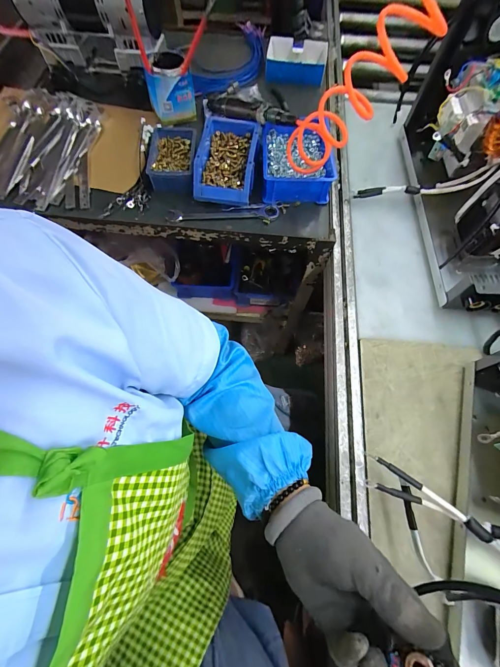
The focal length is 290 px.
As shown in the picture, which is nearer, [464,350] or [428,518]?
[428,518]

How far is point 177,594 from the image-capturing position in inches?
16.04

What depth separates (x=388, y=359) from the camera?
1.671 feet

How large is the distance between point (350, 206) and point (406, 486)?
1.810 feet

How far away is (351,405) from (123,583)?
0.383 metres

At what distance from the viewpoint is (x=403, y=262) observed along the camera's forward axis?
598mm

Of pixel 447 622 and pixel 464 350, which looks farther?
pixel 464 350

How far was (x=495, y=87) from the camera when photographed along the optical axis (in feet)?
1.637

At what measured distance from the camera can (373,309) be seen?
1.819 ft

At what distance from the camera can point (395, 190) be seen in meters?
0.617

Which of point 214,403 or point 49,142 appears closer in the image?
point 214,403

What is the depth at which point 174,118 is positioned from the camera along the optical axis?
2.361 ft

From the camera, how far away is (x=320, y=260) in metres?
0.638

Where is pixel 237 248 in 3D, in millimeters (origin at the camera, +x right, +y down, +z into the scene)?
(-44, -295, 1014)

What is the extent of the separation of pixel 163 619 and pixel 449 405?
0.524m

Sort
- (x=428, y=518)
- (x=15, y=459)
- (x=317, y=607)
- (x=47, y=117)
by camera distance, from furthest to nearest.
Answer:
(x=47, y=117) → (x=428, y=518) → (x=317, y=607) → (x=15, y=459)

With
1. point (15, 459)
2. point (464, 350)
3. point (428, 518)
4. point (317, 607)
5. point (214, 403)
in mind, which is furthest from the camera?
point (464, 350)

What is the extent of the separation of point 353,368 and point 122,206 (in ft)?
1.858

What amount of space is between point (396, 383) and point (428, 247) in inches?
11.96

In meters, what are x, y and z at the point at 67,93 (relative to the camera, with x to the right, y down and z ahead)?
(-0.440, -0.577, 0.702)

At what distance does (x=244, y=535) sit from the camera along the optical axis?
3.478 ft

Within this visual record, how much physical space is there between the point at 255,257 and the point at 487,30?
0.701 metres

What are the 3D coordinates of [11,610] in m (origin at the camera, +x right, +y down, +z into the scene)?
(-0.130, 0.150, 0.159)
